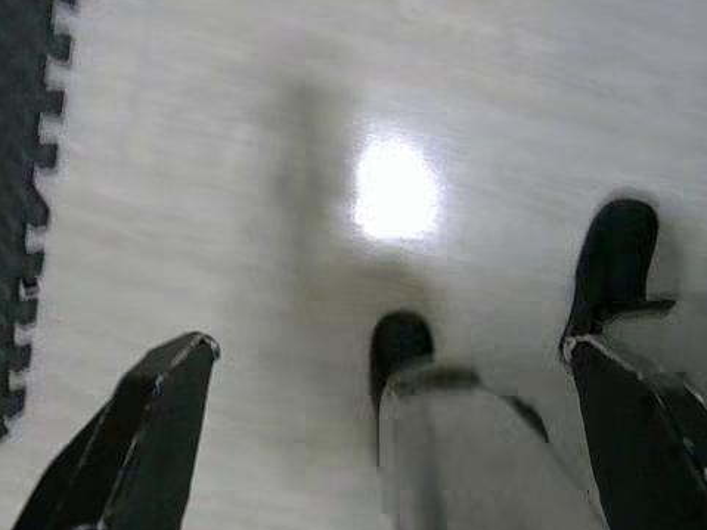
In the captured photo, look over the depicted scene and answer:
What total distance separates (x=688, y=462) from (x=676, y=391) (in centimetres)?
1.1

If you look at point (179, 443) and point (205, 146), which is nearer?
point (179, 443)

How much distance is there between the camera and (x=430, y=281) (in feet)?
1.95

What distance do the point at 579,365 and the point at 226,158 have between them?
0.51m

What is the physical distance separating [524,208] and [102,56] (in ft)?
1.39

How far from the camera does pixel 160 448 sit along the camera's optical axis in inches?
3.22

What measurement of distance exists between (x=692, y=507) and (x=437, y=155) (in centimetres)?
52.3

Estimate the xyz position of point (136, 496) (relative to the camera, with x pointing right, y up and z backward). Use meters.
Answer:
(-0.027, -0.029, -0.073)

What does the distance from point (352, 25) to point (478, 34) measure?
0.12 meters

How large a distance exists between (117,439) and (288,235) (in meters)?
0.51

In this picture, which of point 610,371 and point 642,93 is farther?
point 642,93

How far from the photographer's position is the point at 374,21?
1.816 feet

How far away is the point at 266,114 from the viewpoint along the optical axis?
1.856 feet

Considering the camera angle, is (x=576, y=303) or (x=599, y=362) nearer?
(x=599, y=362)

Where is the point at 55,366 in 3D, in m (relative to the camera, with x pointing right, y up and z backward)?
(-0.292, -0.100, -0.582)

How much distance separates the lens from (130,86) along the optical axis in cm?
55.7

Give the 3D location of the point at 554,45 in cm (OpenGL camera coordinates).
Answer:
(18.8, 20.7, -56.0)

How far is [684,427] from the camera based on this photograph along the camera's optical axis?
0.08 m

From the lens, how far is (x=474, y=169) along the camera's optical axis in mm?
578

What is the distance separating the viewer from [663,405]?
0.08 metres

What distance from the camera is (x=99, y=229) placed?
0.57 meters
